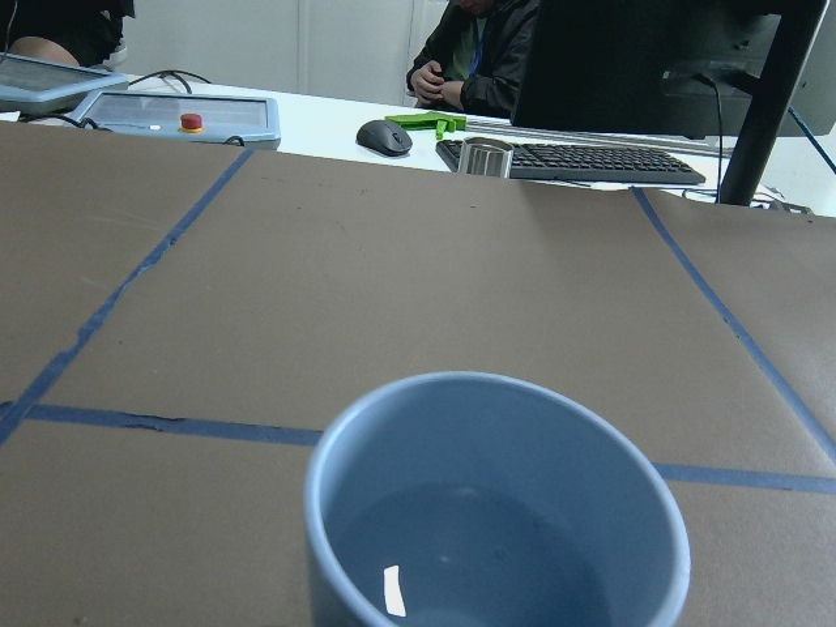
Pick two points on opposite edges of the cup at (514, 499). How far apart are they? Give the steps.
Physical size ≈ 7.8 cm
Edge pixels: (305, 499), (673, 499)
Size in pixels = 673 - 305 = 368 px
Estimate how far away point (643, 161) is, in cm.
104.5
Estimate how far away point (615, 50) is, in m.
0.654
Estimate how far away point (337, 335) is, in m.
0.353
